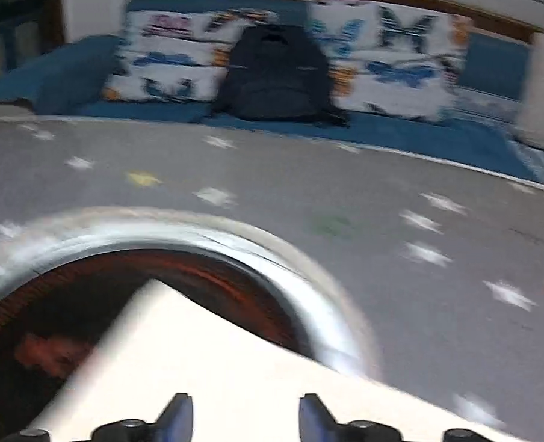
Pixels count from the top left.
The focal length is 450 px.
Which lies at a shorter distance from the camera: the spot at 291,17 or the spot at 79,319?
The spot at 79,319.
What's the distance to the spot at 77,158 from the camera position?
About 0.44 meters.
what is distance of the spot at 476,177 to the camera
About 0.46 meters.
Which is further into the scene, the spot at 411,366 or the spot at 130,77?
The spot at 130,77.
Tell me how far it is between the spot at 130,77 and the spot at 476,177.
About 1.39 meters.
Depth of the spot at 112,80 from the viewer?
About 1.54 meters.
